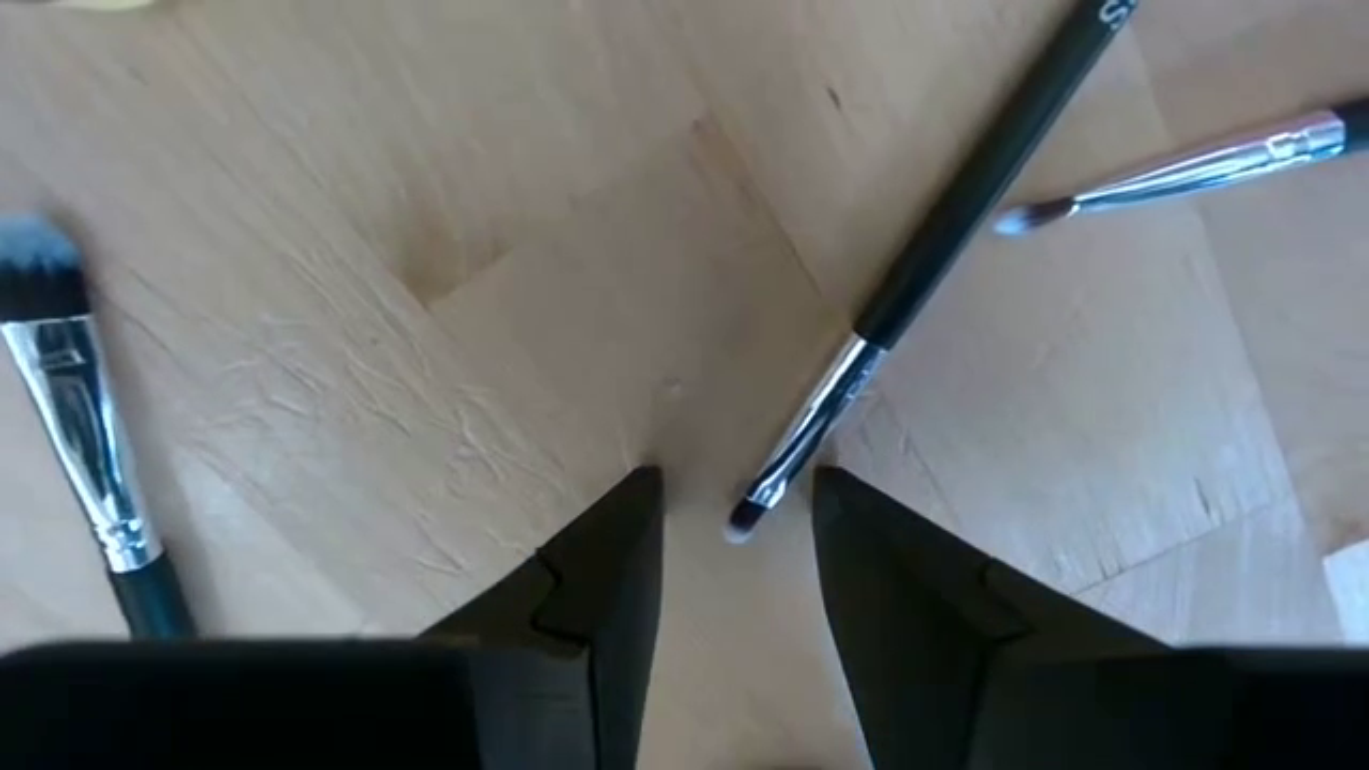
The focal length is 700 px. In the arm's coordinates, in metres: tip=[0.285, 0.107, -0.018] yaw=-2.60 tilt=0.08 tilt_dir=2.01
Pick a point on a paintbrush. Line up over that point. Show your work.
Paintbrush: at (45, 300)
Where the gripper would land: (748, 497)
Offset right in the image: about -0.093 m
Offset up in the image: about 0.034 m
Image right, in the arm's axes = (cos(yaw), sin(yaw)) = (cos(-2.60), sin(-2.60)) = (-0.857, -0.516)
Image up, in the arm's axes = (-sin(yaw), cos(yaw)) = (0.516, -0.857)
Move = offset right * image right + offset up * image up = -0.093 * (-0.857, -0.516) + 0.034 * (0.516, -0.857) = (0.097, 0.019) m
Target = tip + move = (0.285, 0.107) + (0.097, 0.019) = (0.382, 0.126) m
Distance to move = sqrt(0.097^2 + 0.019^2) = 0.099 m
Lined up already (within 0.02 m)? 0.099 >= 0.02, so no
